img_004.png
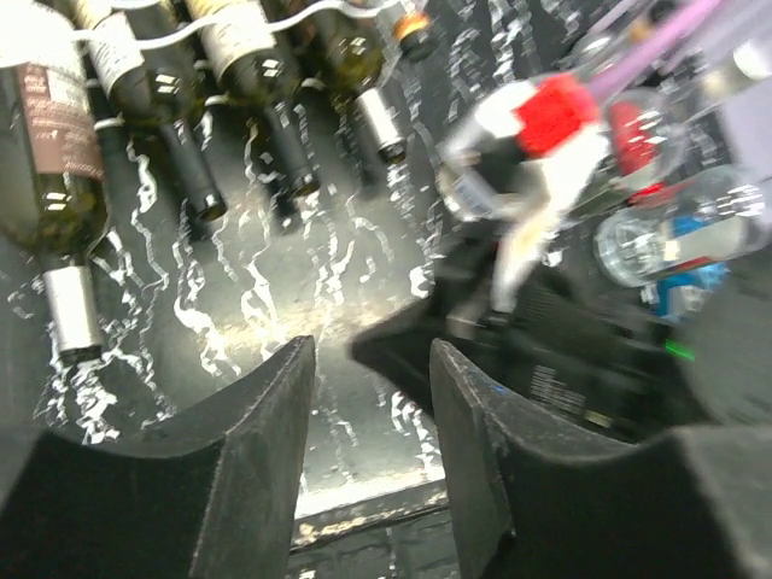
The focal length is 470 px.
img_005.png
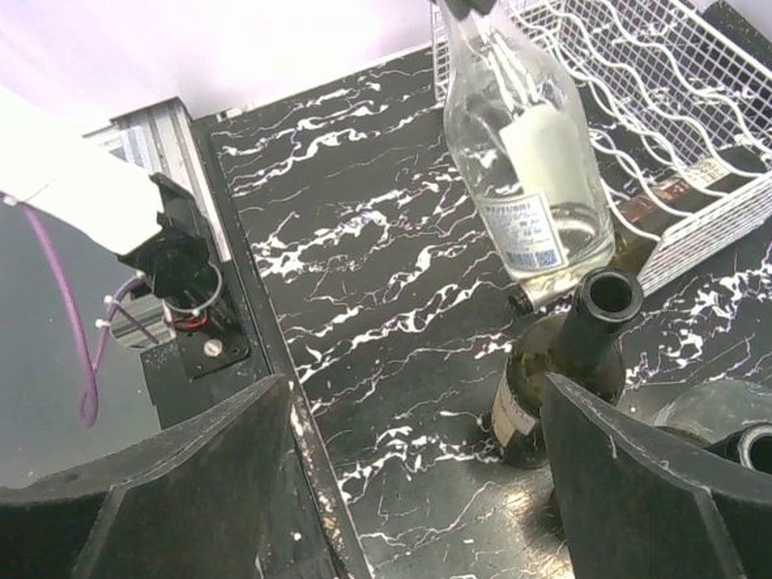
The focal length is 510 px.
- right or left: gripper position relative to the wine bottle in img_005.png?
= left
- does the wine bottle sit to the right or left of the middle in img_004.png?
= left
